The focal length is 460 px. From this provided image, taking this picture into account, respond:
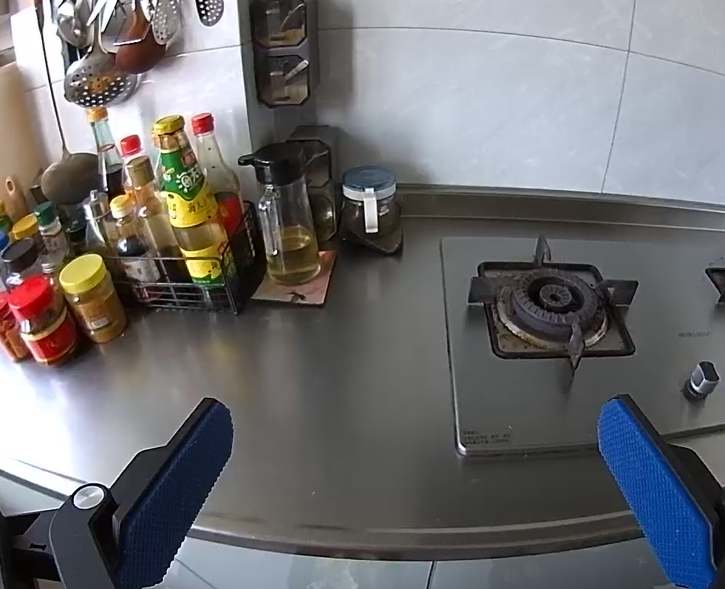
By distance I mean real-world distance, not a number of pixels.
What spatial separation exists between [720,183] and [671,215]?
148mm

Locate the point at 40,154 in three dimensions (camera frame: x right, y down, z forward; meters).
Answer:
(-0.610, -0.247, 0.663)

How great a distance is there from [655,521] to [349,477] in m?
0.39

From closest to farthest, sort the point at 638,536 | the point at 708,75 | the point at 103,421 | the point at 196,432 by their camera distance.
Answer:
the point at 196,432 → the point at 638,536 → the point at 103,421 → the point at 708,75

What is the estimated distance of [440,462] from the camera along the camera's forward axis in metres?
0.43

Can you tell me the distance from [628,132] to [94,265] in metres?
0.89

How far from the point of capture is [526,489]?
0.40 metres

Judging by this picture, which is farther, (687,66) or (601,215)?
(601,215)

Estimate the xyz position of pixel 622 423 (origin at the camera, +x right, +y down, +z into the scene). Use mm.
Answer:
(61, 32, 93)

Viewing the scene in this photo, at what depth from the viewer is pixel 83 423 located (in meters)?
0.47

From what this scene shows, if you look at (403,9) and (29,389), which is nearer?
(29,389)

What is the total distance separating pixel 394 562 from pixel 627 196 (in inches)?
29.64

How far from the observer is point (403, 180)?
79.3 cm

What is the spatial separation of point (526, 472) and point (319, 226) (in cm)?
49.5

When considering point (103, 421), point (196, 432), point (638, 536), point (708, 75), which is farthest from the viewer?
point (708, 75)

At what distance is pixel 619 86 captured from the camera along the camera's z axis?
0.63m

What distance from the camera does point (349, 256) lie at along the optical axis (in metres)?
0.72

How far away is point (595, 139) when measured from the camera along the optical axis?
698mm

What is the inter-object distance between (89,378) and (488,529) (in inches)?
20.56

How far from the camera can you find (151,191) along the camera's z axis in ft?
1.77

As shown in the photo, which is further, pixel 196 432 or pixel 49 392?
pixel 49 392

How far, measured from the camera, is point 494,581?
52.7 centimetres

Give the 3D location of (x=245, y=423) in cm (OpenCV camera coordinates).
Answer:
(-13.1, 14.3, 48.0)
